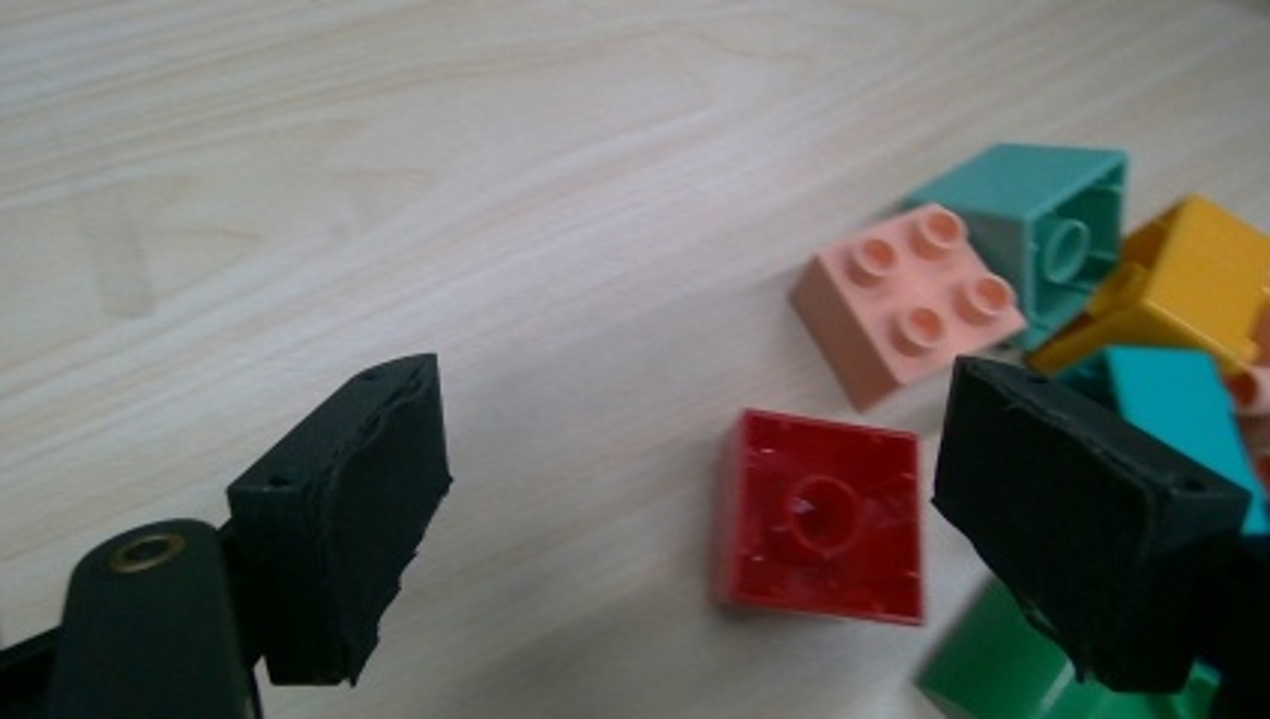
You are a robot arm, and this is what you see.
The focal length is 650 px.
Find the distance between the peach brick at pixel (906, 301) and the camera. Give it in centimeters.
12.5 cm.
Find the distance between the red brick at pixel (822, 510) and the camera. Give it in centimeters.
11.5 cm.
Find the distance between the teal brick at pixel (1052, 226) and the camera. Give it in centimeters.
13.2 cm.
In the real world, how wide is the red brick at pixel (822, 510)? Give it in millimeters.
33 mm.
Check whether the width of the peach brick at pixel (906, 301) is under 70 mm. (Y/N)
Y.
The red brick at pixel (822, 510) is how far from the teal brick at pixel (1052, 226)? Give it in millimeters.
77 mm.
